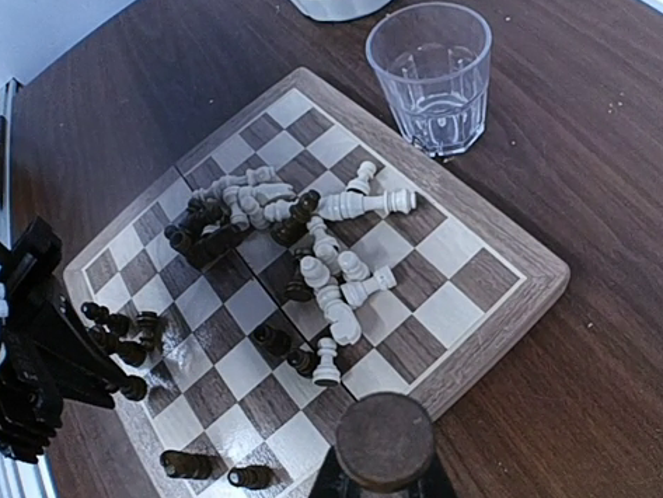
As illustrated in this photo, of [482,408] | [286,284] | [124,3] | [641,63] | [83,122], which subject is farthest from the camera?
[124,3]

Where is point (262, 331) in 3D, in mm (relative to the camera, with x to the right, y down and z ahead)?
(-42, 50, 286)

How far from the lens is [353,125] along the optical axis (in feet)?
1.160

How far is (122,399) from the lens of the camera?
0.308 m

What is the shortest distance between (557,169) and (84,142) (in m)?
0.496

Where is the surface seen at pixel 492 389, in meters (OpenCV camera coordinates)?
(0.094, 0.085, 0.265)

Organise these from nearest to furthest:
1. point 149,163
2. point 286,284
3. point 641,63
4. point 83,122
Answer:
1. point 286,284
2. point 641,63
3. point 149,163
4. point 83,122

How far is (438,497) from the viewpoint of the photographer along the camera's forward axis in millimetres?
71

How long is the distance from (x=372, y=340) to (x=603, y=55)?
31.6 centimetres

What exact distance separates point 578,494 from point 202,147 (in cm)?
37.7

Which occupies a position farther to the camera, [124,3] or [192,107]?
[124,3]

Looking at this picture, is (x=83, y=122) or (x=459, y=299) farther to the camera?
(x=83, y=122)

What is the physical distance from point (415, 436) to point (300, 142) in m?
0.314

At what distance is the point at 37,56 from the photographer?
68.0cm

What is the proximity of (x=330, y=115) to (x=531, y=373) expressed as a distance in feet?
0.790

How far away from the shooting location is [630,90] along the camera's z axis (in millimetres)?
322

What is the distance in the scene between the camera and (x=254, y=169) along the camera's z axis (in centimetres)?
36.3

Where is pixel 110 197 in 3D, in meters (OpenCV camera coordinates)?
(-0.223, -0.048, 0.441)

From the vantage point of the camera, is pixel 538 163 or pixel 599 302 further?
pixel 538 163

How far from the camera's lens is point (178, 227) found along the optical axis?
1.083 feet

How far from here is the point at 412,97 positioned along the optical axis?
0.287m

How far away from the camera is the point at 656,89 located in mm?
314

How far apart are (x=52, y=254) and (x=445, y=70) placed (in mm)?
302
